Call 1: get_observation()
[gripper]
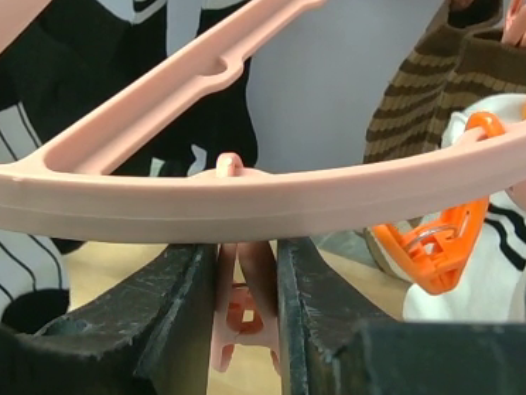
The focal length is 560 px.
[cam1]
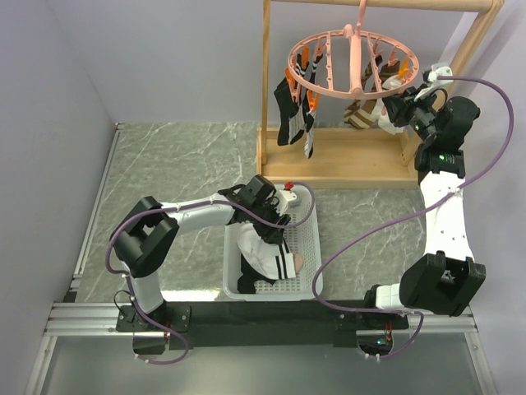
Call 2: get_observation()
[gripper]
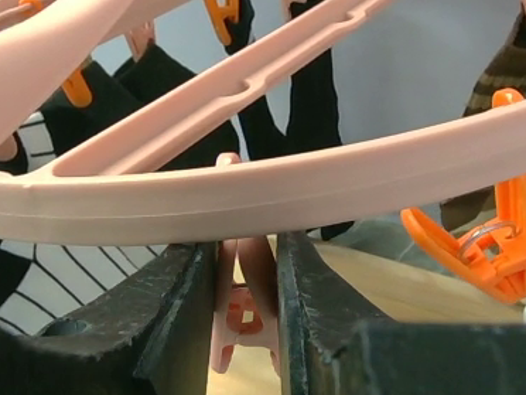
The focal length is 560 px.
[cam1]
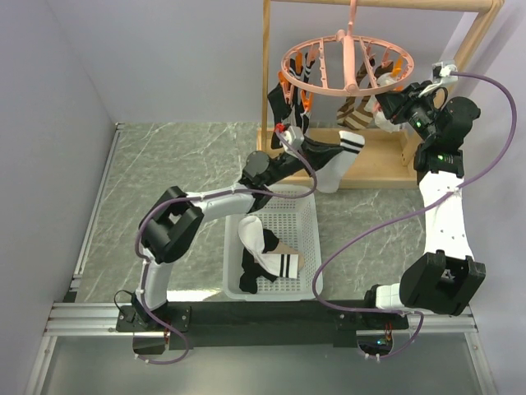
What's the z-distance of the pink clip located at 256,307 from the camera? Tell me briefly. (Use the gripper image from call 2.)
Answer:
Approximately 142 mm.
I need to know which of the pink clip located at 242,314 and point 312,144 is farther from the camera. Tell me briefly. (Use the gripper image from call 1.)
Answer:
Point 312,144.
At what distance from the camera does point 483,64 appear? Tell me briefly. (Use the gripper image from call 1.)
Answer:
Roughly 314 mm from the viewpoint.
